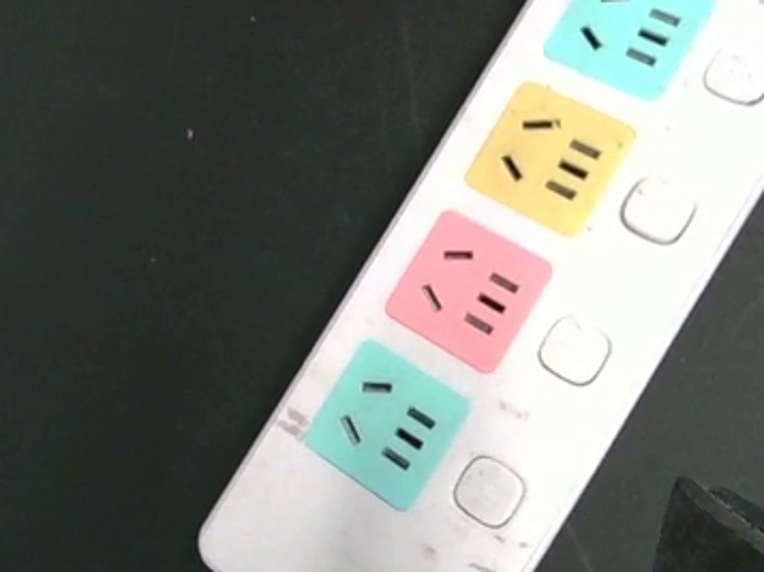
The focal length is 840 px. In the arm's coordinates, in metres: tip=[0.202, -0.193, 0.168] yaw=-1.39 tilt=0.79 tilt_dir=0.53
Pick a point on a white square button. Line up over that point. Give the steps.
White square button: at (576, 350)
Going straight down, the gripper lands at: (448, 505)
Error right in the picture: about 0.034 m
Error up in the picture: about 0.037 m
Picture right, in the arm's axes = (cos(yaw), sin(yaw)) = (cos(-1.39), sin(-1.39)) = (0.180, -0.984)
Picture up, in the arm's axes = (-sin(yaw), cos(yaw)) = (0.984, 0.180)
Move = error right * picture right + error up * picture up = 0.034 * (0.180, -0.984) + 0.037 * (0.984, 0.180) = (0.043, -0.027) m
New position = tip + move = (0.202, -0.193) + (0.043, -0.027) = (0.245, -0.220) m
Length of the move = sqrt(0.043^2 + (-0.027)^2) = 0.051 m
Lined up to begin with (within 0.02 m)? 0.051 >= 0.02, so no
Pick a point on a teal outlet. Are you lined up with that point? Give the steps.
Teal outlet: at (386, 425)
Going straight down, the gripper lands at: (448, 505)
Error right in the picture: about -0.015 m
Error up in the picture: about 0.020 m
Picture right, in the arm's axes = (cos(yaw), sin(yaw)) = (cos(-1.39), sin(-1.39)) = (0.180, -0.984)
Picture up, in the arm's axes = (-sin(yaw), cos(yaw)) = (0.984, 0.180)
Move = error right * picture right + error up * picture up = -0.015 * (0.180, -0.984) + 0.020 * (0.984, 0.180) = (0.017, 0.018) m
New position = tip + move = (0.202, -0.193) + (0.017, 0.018) = (0.219, -0.175) m
Length of the move = sqrt(0.017^2 + 0.018^2) = 0.025 m
Lined up (within 0.02 m)? 0.025 >= 0.02, so no
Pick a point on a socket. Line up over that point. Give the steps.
Socket: at (467, 292)
Going straight down, the gripper lands at: (448, 505)
Error right in the picture: about 0.008 m
Error up in the picture: about 0.054 m
Picture right, in the arm's axes = (cos(yaw), sin(yaw)) = (cos(-1.39), sin(-1.39)) = (0.180, -0.984)
Picture up, in the arm's axes = (-sin(yaw), cos(yaw)) = (0.984, 0.180)
Move = error right * picture right + error up * picture up = 0.008 * (0.180, -0.984) + 0.054 * (0.984, 0.180) = (0.055, 0.002) m
New position = tip + move = (0.202, -0.193) + (0.055, 0.002) = (0.257, -0.191) m
Length of the move = sqrt(0.055^2 + 0.002^2) = 0.055 m
Lined up to begin with (within 0.02 m)? 0.055 >= 0.02, so no
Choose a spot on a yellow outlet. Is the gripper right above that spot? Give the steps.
Yellow outlet: at (553, 153)
Going straight down, the gripper lands at: (448, 505)
Error right in the picture: about 0.033 m
Error up in the picture: about 0.091 m
Picture right, in the arm's axes = (cos(yaw), sin(yaw)) = (cos(-1.39), sin(-1.39)) = (0.180, -0.984)
Picture up, in the arm's axes = (-sin(yaw), cos(yaw)) = (0.984, 0.180)
Move = error right * picture right + error up * picture up = 0.033 * (0.180, -0.984) + 0.091 * (0.984, 0.180) = (0.095, -0.016) m
New position = tip + move = (0.202, -0.193) + (0.095, -0.016) = (0.297, -0.209) m
Length of the move = sqrt(0.095^2 + (-0.016)^2) = 0.096 m
Lined up (within 0.02 m)? 0.096 >= 0.02, so no
